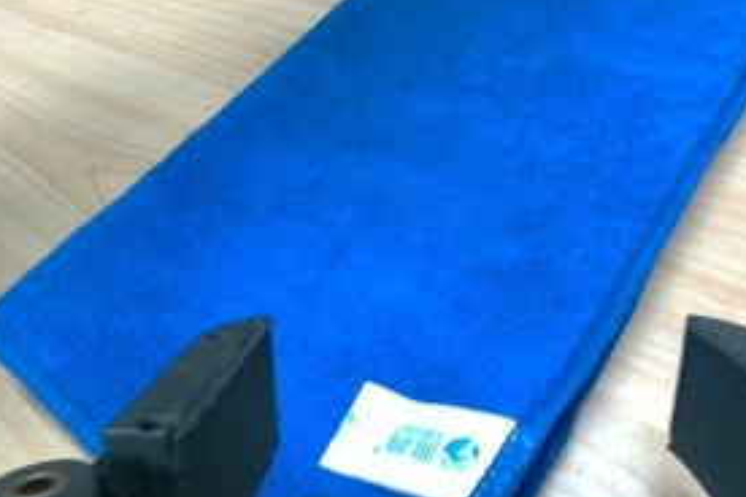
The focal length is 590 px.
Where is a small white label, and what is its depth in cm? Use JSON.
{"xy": [417, 447], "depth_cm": 12.5}
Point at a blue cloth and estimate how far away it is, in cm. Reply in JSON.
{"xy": [420, 201], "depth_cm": 16.4}
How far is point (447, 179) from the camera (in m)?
0.165
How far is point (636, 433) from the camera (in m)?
0.121
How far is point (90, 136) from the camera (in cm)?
22.9
